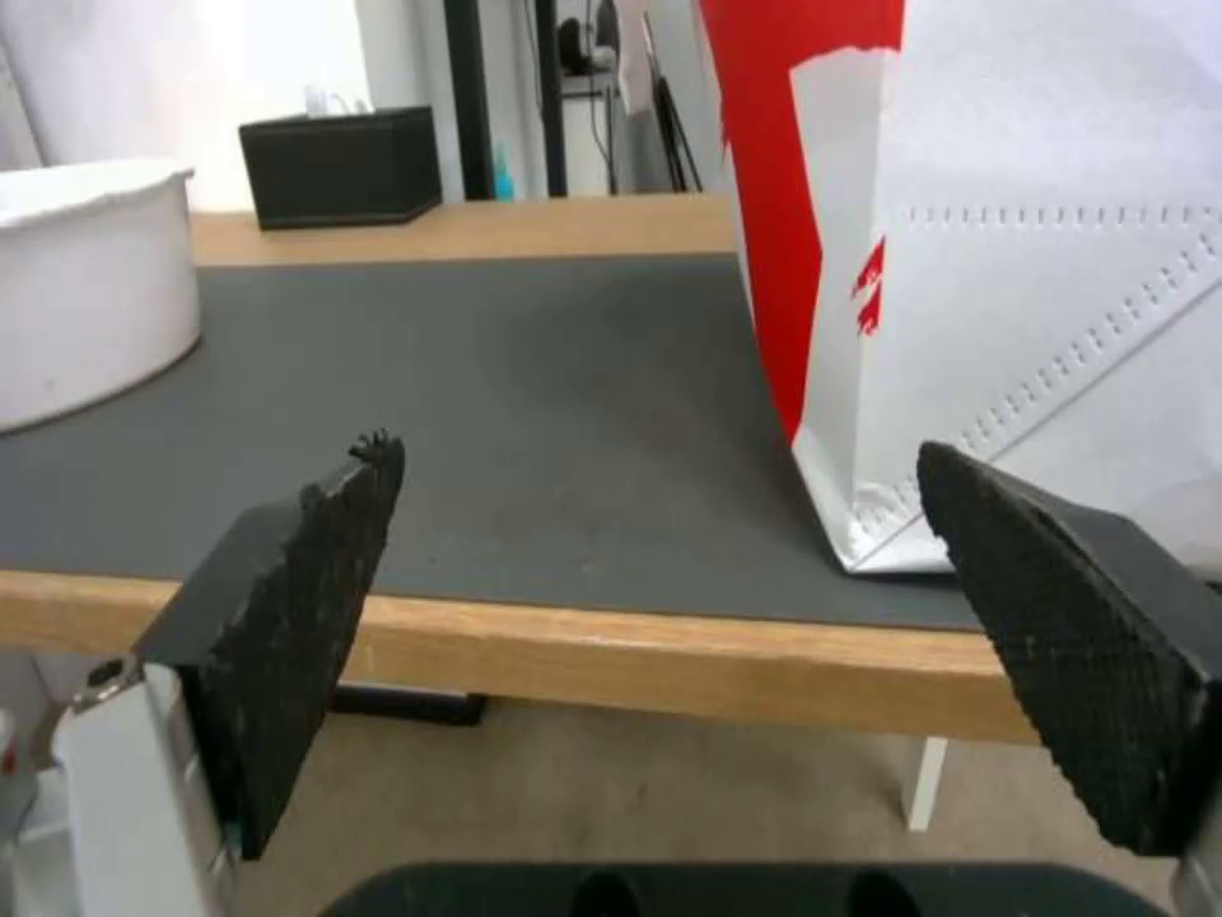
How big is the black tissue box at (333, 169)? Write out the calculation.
Physical size ≈ 22.9 cm
Opposite edges: (249, 176), (437, 162)
Apparent size = sqrt((437 - 249)^2 + (176 - 162)^2) = 189 px
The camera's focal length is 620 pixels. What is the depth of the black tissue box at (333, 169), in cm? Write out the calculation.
Distance = focal length * physical size / apparent size = 620 * 22.9 / 189 = 75.1 cm
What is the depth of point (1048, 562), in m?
0.090
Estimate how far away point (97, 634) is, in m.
0.291
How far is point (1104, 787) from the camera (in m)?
0.081
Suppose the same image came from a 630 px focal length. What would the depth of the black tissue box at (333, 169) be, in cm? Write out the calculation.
Distance = focal length * physical size / apparent size = 630 * 22.9 / 189 = 76.3 cm
